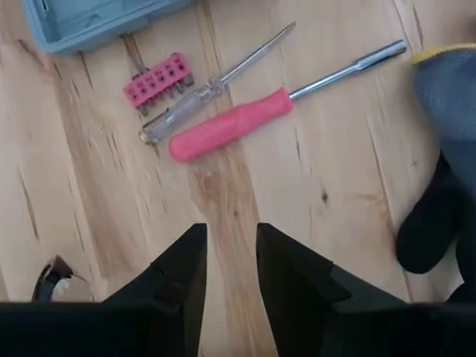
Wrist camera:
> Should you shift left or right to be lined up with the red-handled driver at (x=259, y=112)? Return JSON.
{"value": "right"}
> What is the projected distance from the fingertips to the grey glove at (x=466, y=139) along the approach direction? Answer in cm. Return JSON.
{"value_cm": 9}
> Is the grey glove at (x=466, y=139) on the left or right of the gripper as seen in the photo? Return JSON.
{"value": "right"}
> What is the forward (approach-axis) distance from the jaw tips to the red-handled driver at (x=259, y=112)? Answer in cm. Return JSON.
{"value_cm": 12}
